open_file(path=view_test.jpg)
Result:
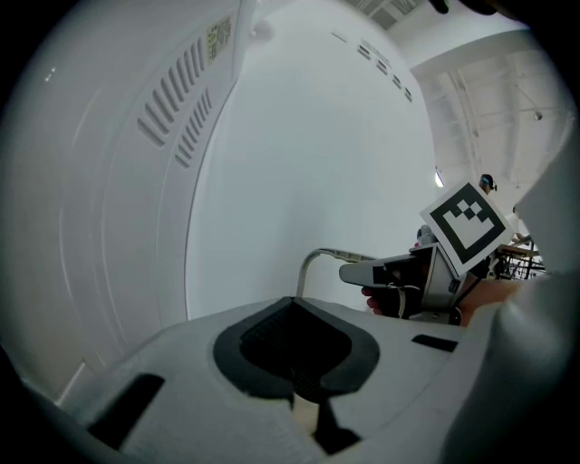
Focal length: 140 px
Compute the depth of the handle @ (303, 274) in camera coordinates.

34.7 cm

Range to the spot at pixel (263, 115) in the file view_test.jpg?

25.4 cm

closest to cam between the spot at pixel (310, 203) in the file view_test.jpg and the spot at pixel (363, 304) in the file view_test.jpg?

the spot at pixel (310, 203) in the file view_test.jpg

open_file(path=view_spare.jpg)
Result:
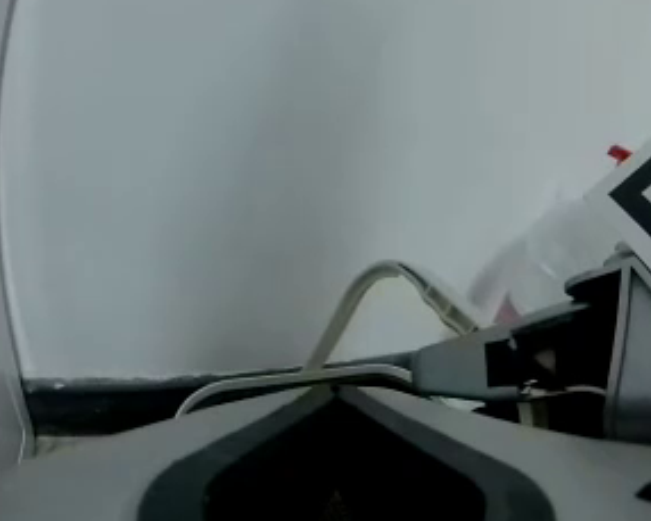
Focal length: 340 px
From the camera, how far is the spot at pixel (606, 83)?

46.6 cm

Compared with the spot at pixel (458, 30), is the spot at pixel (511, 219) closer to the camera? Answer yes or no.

no

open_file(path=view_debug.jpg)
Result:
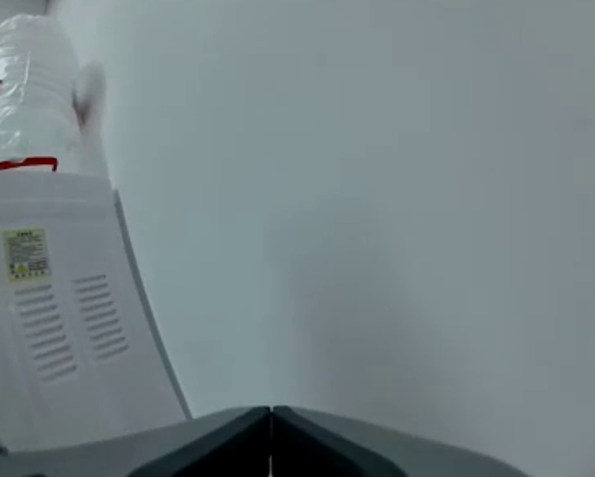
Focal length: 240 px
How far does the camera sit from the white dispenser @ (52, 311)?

21.6 cm

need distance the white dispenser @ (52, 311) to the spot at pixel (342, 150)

39.3 cm

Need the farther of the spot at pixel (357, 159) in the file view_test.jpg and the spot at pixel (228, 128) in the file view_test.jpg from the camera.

the spot at pixel (357, 159) in the file view_test.jpg

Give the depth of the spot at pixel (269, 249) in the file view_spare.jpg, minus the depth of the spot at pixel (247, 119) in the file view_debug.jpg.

8.5 cm

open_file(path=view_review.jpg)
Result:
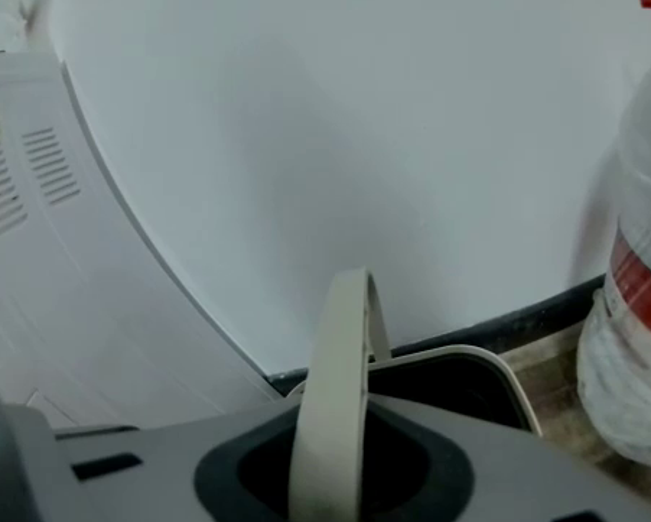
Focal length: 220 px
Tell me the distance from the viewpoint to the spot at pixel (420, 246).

26.3 cm

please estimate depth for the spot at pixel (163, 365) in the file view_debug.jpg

32.5 cm

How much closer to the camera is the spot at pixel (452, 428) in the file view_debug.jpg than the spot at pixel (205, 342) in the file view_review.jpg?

15.0 cm

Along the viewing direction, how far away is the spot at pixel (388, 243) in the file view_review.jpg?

26.7 cm

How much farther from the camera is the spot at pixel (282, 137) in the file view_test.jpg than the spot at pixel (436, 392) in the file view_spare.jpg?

11.3 cm

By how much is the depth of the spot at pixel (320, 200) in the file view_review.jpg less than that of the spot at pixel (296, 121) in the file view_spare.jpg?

4.4 cm

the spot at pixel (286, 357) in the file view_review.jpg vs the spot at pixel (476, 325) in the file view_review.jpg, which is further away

the spot at pixel (286, 357) in the file view_review.jpg

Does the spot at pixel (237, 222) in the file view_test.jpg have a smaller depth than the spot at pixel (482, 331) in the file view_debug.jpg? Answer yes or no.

no

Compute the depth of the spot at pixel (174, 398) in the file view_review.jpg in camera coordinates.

24.2 cm

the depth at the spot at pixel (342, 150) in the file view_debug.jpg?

23.2 cm

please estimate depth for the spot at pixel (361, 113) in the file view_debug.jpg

22.4 cm

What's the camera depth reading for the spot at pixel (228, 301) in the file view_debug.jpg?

28.4 cm

